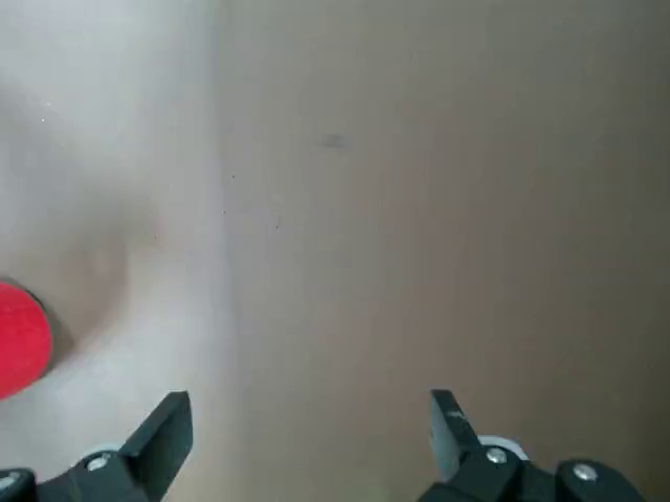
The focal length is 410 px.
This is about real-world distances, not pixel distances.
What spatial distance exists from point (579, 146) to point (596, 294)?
23.5 cm

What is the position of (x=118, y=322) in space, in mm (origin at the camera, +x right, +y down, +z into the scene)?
(-345, 111, 640)

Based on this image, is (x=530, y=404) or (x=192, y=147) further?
(x=530, y=404)

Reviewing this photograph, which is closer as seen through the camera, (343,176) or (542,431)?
(343,176)

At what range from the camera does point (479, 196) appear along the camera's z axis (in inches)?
24.70

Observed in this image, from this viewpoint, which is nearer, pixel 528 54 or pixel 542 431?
pixel 528 54

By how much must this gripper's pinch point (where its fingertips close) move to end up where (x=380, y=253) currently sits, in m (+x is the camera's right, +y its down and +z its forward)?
(0.077, -0.053, 0.479)

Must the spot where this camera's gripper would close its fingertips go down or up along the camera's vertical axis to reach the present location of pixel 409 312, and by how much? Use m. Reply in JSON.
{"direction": "down", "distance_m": 0.040}

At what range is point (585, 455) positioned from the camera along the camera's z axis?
26.30 inches

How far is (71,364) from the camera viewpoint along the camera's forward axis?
645 millimetres

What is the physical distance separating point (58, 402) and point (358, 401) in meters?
0.487

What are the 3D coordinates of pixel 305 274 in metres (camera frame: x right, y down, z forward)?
(-0.049, 0.034, 0.636)

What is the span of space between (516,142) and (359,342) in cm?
39.5

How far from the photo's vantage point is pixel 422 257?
0.636 m

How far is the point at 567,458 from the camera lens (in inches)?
26.31

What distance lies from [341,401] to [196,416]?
238 mm

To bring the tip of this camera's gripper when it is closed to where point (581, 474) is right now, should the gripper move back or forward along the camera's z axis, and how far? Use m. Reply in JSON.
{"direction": "back", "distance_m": 0.067}

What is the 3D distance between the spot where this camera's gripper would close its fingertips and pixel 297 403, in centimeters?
53.7

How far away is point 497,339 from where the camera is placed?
2.128 ft

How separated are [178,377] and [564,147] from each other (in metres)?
0.708

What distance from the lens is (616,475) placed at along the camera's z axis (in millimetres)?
91

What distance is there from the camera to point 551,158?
623 millimetres

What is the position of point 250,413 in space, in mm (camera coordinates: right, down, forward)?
(-139, 262, 656)

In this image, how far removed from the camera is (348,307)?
0.642 meters

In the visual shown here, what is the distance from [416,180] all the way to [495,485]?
22.41 inches
